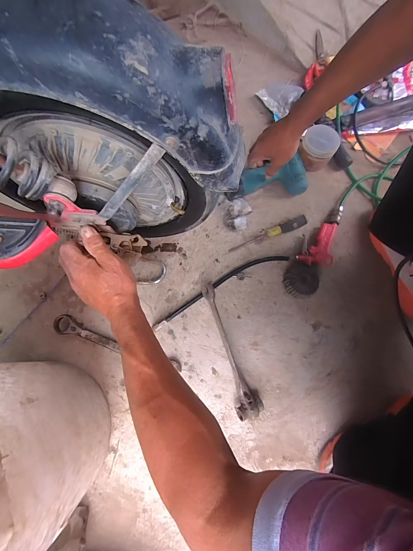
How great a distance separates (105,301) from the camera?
0.35 m

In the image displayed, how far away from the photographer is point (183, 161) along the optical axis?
0.28 metres

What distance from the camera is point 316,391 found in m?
0.54

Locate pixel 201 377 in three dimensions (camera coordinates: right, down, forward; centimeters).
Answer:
(-1.0, 21.0, 53.2)

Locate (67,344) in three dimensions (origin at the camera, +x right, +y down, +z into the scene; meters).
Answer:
(-0.284, 0.141, 0.528)

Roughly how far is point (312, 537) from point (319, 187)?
0.68m

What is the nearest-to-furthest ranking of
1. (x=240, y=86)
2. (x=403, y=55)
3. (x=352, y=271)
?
1. (x=403, y=55)
2. (x=352, y=271)
3. (x=240, y=86)

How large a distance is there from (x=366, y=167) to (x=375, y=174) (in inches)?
1.19

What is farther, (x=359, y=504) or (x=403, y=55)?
(x=403, y=55)

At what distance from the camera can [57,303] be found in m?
0.57

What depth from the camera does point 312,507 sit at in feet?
0.55

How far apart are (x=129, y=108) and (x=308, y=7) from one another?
37.87 inches

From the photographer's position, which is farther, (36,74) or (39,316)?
(39,316)

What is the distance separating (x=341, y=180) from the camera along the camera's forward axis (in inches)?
26.82

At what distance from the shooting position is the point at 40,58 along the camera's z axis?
0.19m

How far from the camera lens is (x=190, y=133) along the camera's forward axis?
0.819 feet

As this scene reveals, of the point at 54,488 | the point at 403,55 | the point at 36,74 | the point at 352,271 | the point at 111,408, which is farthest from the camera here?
the point at 352,271

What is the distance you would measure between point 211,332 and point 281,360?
0.525 feet

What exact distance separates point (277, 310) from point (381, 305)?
275 mm

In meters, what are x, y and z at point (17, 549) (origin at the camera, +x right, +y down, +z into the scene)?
(-0.175, 0.253, 0.239)

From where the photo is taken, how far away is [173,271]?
23.22 inches

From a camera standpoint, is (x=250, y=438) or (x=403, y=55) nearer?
(x=403, y=55)

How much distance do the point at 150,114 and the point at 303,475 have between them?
32.2 cm
